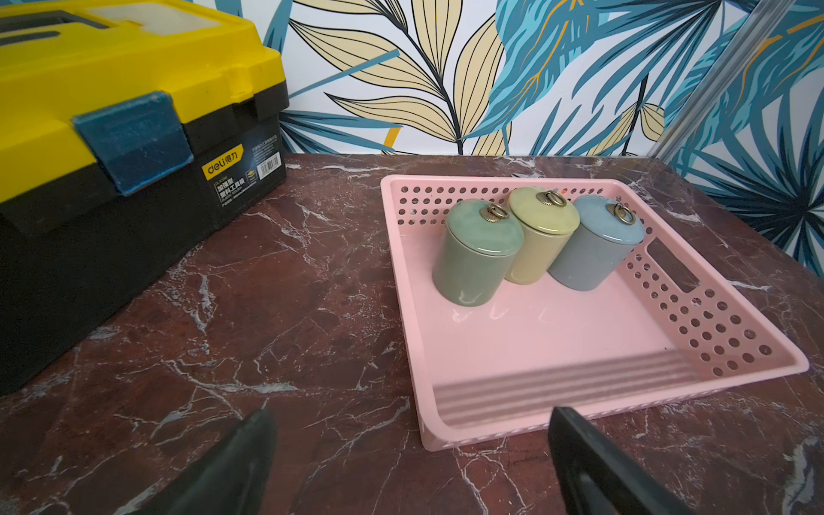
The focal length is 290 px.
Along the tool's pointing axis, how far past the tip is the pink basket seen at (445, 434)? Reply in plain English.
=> Ignoring sideways offset, the pink basket is ahead of the fingertips along the tool axis by 4.4 cm.
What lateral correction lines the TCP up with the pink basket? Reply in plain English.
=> The side-to-side move that centers the gripper on the pink basket is 2.0 cm to the right.
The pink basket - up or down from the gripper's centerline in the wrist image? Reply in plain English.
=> In the camera picture, the jaws need to travel toward the pink basket by going down.
